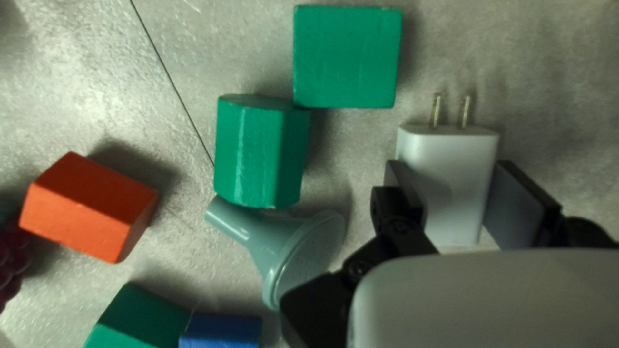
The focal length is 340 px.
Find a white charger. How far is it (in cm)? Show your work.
Position in the image: (448, 152)
Edges: (409, 166), (491, 174)
Size in pixels = sqrt((491 - 409)**2 + (174 - 166)**2) = 82 px
True size ~ 3.6 cm
Distance from the camera = focal length * true size / size in pixels = 340 * 3.6 / 82 = 14.9 cm
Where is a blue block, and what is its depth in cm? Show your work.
Position in the image: (216, 331)
Edges: (186, 330), (261, 330)
Size in pixels = 261 - 186 = 75 px
True size ~ 3.9 cm
Distance from the camera = focal length * true size / size in pixels = 340 * 3.9 / 75 = 17.7 cm
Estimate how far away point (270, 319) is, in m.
0.204
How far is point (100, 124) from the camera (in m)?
0.162
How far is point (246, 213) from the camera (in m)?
0.161
